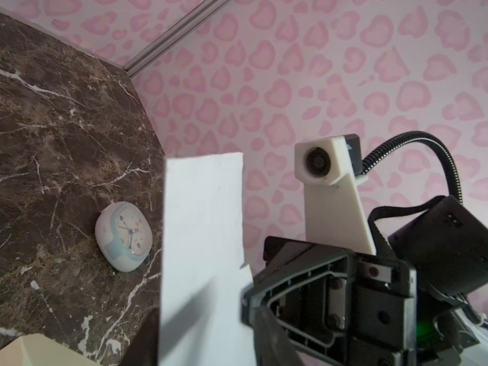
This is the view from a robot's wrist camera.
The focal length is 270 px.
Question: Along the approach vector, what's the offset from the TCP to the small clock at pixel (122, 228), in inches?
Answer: around 10.8 inches

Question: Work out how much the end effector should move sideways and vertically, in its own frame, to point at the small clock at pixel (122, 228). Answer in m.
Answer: left: 0.131 meters; down: 0.177 meters

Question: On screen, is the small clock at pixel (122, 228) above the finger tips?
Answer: yes

